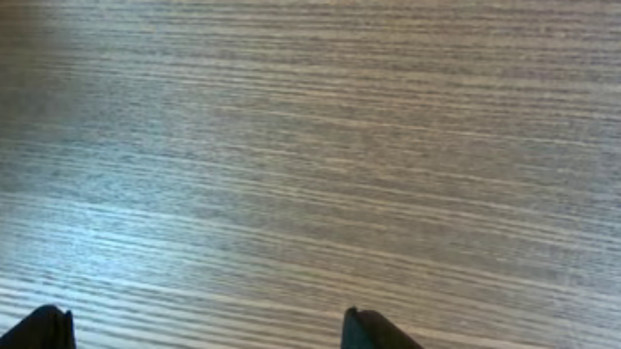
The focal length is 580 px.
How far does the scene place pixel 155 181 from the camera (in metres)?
0.22

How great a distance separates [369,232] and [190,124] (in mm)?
75

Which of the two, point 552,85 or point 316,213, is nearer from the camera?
point 552,85

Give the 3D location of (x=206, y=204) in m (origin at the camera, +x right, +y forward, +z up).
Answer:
(-0.040, 0.220, -0.012)

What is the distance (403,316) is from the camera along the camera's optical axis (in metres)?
0.23

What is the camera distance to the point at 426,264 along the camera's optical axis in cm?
21.5

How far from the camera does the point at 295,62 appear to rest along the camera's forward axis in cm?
19.1

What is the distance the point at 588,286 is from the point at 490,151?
0.183 feet

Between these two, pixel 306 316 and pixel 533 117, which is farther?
pixel 306 316

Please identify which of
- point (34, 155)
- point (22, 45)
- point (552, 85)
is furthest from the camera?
point (34, 155)

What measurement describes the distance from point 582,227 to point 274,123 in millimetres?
103

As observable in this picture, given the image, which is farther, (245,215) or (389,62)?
(245,215)

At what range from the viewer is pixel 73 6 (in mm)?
194

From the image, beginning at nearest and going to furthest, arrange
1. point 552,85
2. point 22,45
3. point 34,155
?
point 552,85
point 22,45
point 34,155

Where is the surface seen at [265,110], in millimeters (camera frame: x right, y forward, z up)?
(-16, 200, 22)

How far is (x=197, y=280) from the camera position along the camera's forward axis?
9.26 inches

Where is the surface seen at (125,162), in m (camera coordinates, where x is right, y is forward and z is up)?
(-0.073, 0.218, 0.005)

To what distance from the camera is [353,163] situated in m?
0.20

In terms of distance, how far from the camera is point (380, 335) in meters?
0.09

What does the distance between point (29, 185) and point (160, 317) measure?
0.08 metres

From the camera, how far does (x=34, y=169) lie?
0.23 metres

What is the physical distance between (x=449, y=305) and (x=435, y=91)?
0.260 ft

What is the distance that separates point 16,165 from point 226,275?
100mm
